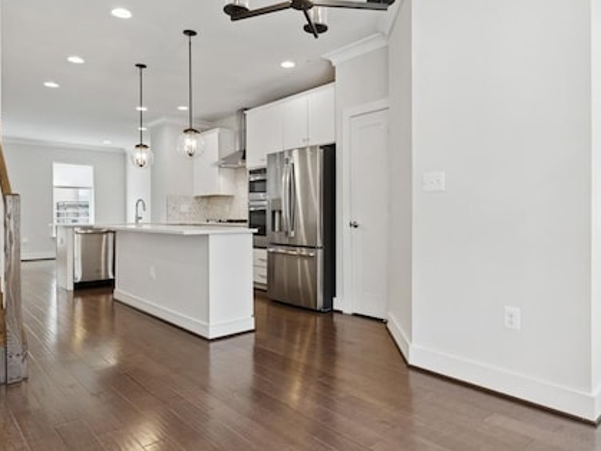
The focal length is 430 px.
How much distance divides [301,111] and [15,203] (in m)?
3.24

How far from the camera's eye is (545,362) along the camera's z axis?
2362mm

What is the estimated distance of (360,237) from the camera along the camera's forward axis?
14.5 feet

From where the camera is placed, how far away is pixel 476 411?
7.70 feet

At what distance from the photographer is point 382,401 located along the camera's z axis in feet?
8.16

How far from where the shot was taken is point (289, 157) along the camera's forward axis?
16.4 feet

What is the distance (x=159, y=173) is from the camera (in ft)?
26.1

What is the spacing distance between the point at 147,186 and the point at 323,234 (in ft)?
23.1

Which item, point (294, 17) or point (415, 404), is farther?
point (294, 17)

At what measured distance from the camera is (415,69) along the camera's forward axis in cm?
290

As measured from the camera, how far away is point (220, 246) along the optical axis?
144 inches

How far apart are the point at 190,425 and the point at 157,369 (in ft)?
2.91

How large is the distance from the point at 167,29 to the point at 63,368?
296 centimetres

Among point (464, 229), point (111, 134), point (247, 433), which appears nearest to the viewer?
point (247, 433)

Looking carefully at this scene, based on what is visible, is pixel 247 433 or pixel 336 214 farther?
pixel 336 214

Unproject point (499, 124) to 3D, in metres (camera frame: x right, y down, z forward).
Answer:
(1.17, -0.60, 2.48)

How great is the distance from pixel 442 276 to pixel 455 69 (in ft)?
4.34

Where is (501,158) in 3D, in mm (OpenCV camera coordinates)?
(1171, -393, 2481)

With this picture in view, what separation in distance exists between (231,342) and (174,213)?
4761mm

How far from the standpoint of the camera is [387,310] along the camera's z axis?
4.06m

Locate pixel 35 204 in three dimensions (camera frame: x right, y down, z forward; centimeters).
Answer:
(-594, -49, 973)

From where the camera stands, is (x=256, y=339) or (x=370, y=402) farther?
(x=256, y=339)

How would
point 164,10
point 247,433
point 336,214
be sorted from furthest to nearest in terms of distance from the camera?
point 336,214 > point 164,10 > point 247,433
